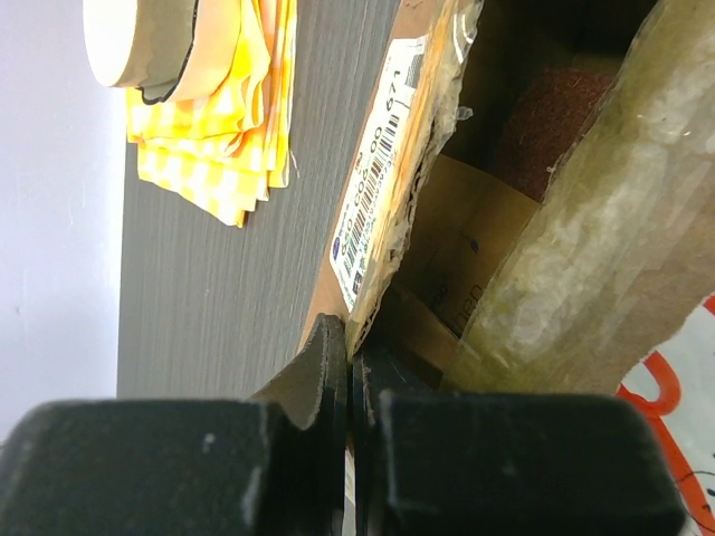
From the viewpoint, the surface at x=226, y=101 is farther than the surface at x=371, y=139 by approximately 213 mm.
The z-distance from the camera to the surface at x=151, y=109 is 418 mm.
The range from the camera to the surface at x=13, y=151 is 483 mm.
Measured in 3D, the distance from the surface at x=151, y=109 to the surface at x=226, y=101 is 127 mm.
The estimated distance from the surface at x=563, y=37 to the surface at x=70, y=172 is 576 mm.
